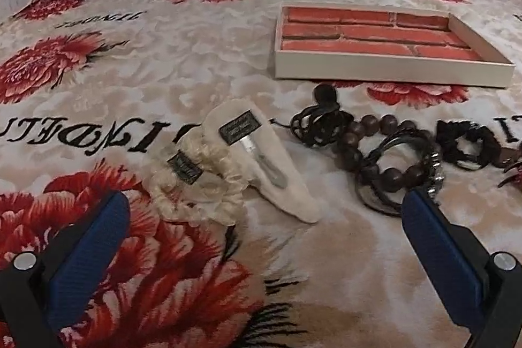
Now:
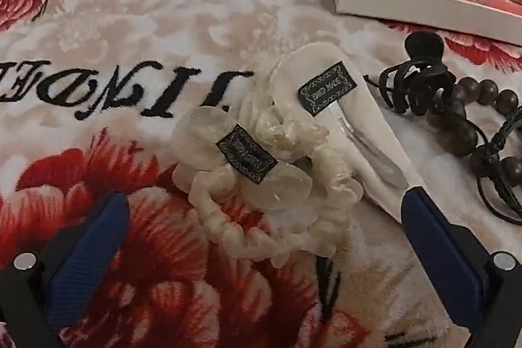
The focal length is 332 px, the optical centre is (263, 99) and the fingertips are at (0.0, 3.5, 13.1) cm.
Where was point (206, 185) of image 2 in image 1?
[157, 182]
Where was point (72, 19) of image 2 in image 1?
[82, 88]
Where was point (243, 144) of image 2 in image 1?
[182, 160]
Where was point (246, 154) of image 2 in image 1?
[183, 166]
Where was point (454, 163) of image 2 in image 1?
[344, 176]
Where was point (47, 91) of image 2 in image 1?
[65, 137]
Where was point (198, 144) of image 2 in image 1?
[159, 164]
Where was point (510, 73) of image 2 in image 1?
[424, 107]
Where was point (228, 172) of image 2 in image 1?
[172, 176]
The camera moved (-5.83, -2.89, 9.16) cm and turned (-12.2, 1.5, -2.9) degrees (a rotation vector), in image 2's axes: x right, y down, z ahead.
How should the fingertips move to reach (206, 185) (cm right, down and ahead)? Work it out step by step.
Match in image 1: (157, 182)
Lens distortion: small
Corrected for the turn = (157, 182) rotated by (12.2, -1.5, 2.9) degrees = (148, 105)
Parallax in y = 105 − 185 = -80 px
Pixels from centre = 105 − 99 = 6 px
Depth = (focal length × move down − pixels from centre × move ahead) ÷ parallax = (332 × (-2.89) − 6 × 9.16) ÷ (-80) = (-959.48 − 54.96) ÷ (-80) = -1014.44 ÷ (-80) = 12.7 cm
Right of the camera = (x − centre x) × depth ÷ focal length = (206 − 263) × 12.7 ÷ 332 = -2.2 cm
Down from the camera = (y − centre y) × depth ÷ focal length = (185 − 99) × 12.7 ÷ 332 = 3.3 cm
From the fingertips = (right, down, depth) − fingertips = (-2.2, 3.3, 12.7) − (0.0, 3.5, 13.1) = (-2.2, -0.2, -0.4) cm
Between the fingers? maybe
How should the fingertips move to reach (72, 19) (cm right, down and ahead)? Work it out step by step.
Match in image 1: (82, 88)
Lens distortion: too large to triangulate
Depth ≈ 28.3 cm
Right of the camera ≈ -19.1 cm
Down from the camera ≈ -8.0 cm
From the fingertips = (right, down, depth) − fingertips = (-19.1, -8.0, 28.3) − (0.0, 3.5, 13.1) = (-19.1, -11.5, 15.2) cm
Between the fingers? no
